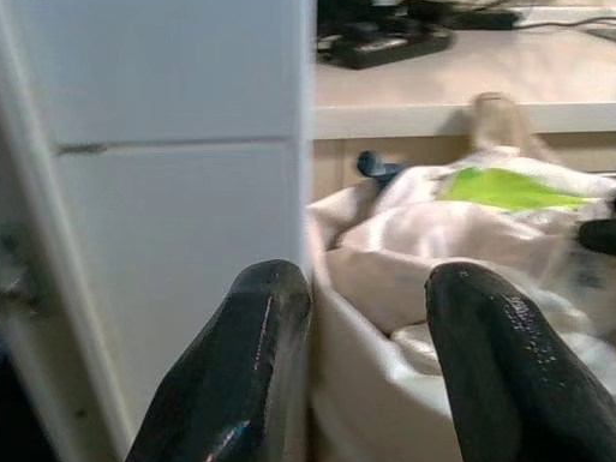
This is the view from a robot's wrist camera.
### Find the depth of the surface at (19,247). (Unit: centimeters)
23cm

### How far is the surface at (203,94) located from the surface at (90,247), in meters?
0.09m

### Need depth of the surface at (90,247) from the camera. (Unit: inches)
9in

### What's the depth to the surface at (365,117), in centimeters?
48cm

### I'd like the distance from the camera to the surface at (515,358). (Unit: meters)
0.07m

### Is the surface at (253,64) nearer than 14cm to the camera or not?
no

